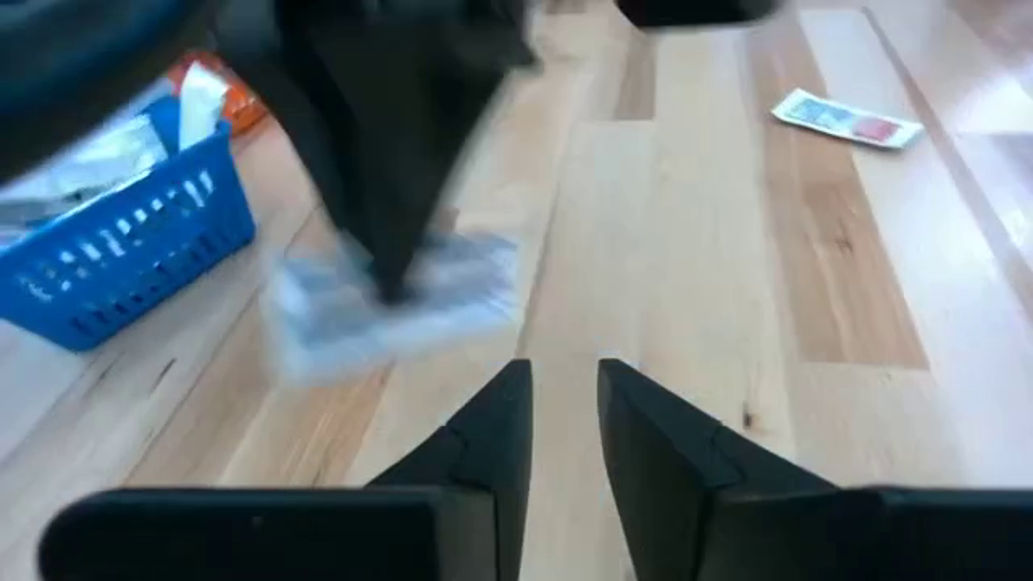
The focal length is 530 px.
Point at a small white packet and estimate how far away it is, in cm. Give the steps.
Position in the image: (844, 121)
Edges: (781, 102), (911, 140)
Size in the image = √((911 − 781)² + (140 − 102)²) = 135 px
Physical size ≈ 6.5 cm
Distance from the camera = focal length × physical size / size in the image = 530 × 6.5 / 135 = 25.5 cm
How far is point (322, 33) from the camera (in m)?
0.119
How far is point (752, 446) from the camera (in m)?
0.069
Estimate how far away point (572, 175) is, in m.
0.267
